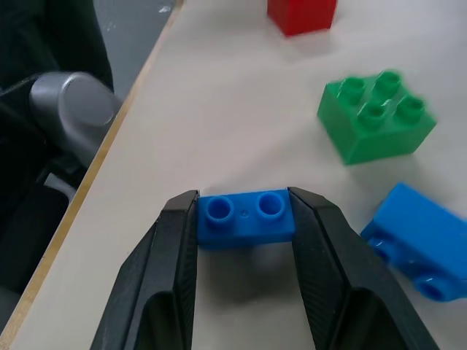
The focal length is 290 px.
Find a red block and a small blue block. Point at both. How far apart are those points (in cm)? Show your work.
Red block: pixel (295, 16), depth ~ 16.4 cm
Small blue block: pixel (236, 220), depth ~ 8.9 cm
Gap across the image ~ 11.1 cm
Depth gap = 16.4 - 8.9 = 7.5 cm
Total distance = sqrt(gap across the image**2 + depth gap**2) = sqrt(11.1**2 + 7.5**2) = 13.4 cm
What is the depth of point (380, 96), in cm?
11.3
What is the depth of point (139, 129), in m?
0.131
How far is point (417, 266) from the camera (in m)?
0.083
